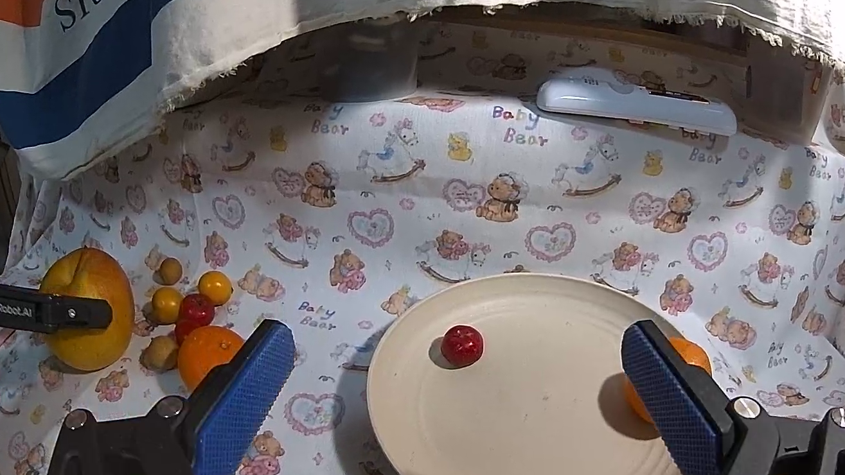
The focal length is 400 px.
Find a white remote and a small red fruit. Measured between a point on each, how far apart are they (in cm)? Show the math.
White remote: at (592, 92), depth ≈ 23.6 cm
Small red fruit: at (460, 344), depth ≈ 22.7 cm
Gap across the image ≈ 17.8 cm
Depth gap = 23.6 − 22.7 = 0.9 cm
Straight-line distance = √(gap across the image² + depth gap²) = √(17.8² + 0.9²) = 17.8 cm
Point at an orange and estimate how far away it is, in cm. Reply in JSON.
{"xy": [210, 347], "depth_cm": 18.1}
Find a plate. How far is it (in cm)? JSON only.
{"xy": [524, 443], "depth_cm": 17.8}
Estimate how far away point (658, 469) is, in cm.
15.0
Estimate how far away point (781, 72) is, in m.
0.230
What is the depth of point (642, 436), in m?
0.175
